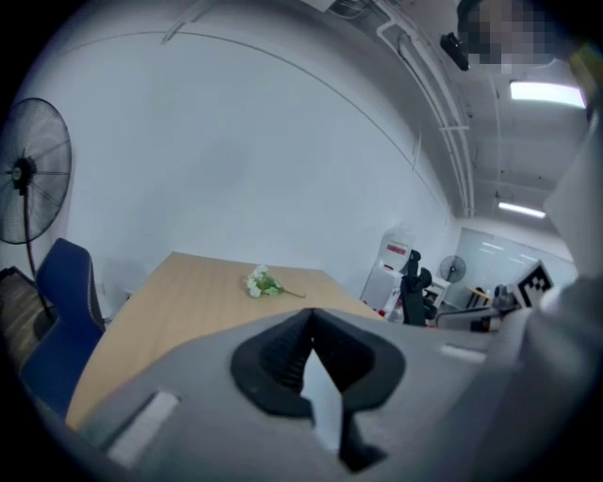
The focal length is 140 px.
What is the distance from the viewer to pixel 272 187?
2.476 feet

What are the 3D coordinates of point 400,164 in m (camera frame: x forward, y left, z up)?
(1.258, -1.000, 0.812)

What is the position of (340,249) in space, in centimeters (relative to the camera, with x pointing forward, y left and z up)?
(110.3, -26.2, -8.0)

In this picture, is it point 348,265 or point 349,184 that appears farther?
point 348,265

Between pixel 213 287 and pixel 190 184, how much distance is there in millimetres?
508

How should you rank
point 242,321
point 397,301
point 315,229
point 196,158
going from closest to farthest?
point 242,321
point 196,158
point 315,229
point 397,301

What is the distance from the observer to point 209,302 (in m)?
0.393

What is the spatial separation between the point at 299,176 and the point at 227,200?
16.83 inches

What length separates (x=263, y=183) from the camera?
725mm

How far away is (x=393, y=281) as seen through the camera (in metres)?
1.190

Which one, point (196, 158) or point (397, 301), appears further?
point (397, 301)

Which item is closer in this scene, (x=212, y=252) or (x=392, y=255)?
(x=212, y=252)

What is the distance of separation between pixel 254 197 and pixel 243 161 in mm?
199

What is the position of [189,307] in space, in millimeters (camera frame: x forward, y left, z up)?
(336, 359, -207)

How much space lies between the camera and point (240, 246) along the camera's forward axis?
75.0 centimetres

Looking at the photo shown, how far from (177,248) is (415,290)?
1434 millimetres

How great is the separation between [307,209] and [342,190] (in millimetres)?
313

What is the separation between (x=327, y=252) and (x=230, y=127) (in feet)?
3.259

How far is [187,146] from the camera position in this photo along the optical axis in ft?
1.624

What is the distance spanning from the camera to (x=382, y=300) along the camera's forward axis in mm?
1260

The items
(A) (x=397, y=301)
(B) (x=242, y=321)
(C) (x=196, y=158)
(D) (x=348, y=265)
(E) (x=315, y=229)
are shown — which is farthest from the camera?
(A) (x=397, y=301)

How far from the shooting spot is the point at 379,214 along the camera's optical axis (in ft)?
4.056

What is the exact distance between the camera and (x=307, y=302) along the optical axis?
58.5 cm
